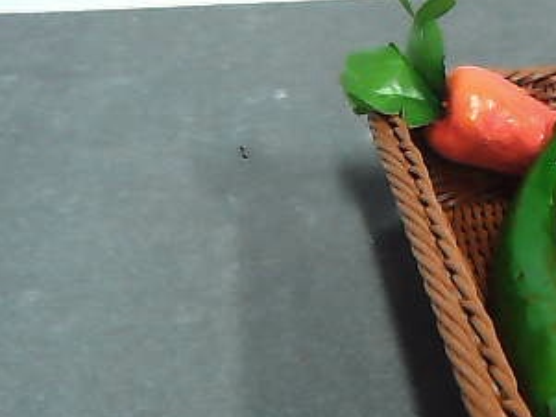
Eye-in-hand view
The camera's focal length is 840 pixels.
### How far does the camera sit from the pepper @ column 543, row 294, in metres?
0.282

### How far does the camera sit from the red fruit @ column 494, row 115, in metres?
0.364

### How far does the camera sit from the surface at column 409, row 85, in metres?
0.369

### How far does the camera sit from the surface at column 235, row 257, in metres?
0.392

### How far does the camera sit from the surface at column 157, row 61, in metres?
0.620

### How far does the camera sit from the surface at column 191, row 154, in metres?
0.487

